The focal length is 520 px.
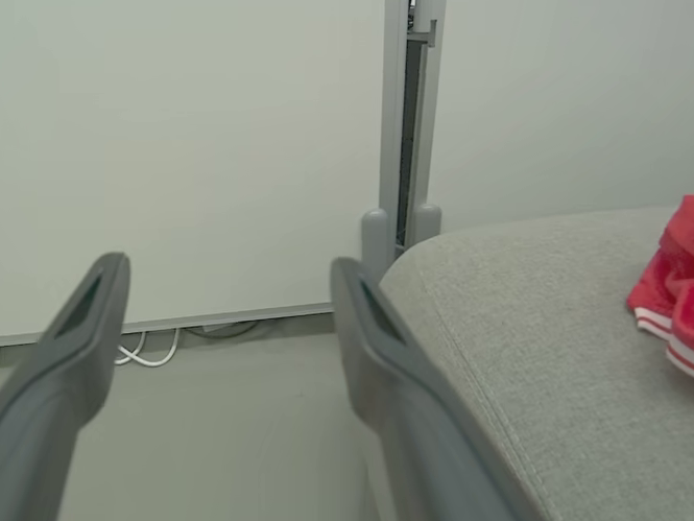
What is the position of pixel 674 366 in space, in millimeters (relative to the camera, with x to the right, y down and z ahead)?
(179, 59, 325)

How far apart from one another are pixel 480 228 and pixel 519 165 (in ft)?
1.081

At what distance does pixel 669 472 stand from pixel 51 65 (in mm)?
708

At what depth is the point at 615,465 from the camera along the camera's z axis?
0.279 meters

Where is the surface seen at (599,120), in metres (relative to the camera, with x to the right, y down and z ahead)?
(0.352, -0.200, 0.803)

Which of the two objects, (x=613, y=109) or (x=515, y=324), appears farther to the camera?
(x=613, y=109)

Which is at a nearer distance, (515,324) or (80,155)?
(515,324)

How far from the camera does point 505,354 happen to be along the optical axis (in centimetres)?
35.9

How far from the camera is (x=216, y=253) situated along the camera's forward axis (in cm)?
77.4

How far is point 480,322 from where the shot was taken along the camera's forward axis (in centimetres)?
39.0

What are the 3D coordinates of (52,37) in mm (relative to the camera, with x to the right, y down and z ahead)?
(-367, -284, 574)

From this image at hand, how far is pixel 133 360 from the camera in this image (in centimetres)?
83.2

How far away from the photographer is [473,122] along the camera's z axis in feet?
2.519

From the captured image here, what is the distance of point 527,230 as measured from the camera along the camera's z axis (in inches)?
19.68

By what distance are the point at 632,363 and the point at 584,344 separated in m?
0.028

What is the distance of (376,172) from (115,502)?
575 millimetres

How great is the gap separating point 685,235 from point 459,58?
446 millimetres

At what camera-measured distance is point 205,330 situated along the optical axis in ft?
3.009

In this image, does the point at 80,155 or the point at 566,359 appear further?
the point at 80,155

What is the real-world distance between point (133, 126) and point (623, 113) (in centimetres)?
69.2

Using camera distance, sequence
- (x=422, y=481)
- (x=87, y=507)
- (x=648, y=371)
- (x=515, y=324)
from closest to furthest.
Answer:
1. (x=422, y=481)
2. (x=648, y=371)
3. (x=515, y=324)
4. (x=87, y=507)

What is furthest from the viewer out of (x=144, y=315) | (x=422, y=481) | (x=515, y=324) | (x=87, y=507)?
(x=144, y=315)

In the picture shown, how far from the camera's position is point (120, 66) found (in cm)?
61.2
